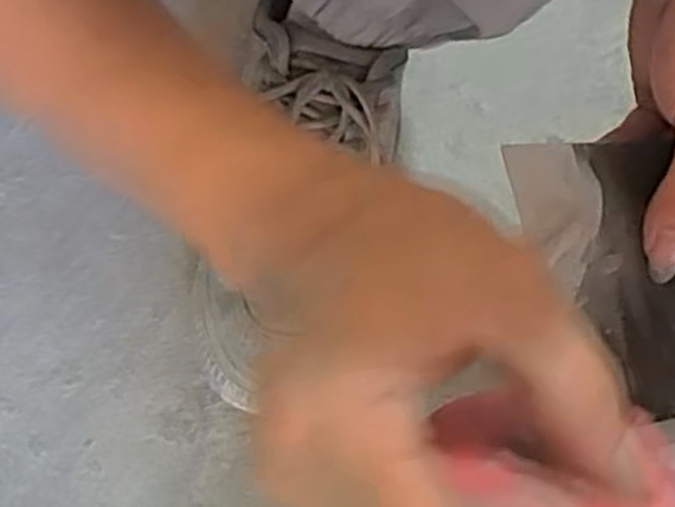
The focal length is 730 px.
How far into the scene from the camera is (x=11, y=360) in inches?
15.60

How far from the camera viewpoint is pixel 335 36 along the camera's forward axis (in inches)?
15.04

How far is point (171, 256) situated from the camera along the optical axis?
17.47 inches

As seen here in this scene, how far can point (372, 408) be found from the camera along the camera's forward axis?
158 millimetres

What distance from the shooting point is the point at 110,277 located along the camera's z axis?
1.418ft

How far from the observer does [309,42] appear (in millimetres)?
387

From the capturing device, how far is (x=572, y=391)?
6.86 inches

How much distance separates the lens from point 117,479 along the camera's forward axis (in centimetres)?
37.1

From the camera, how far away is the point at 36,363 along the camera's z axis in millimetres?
398
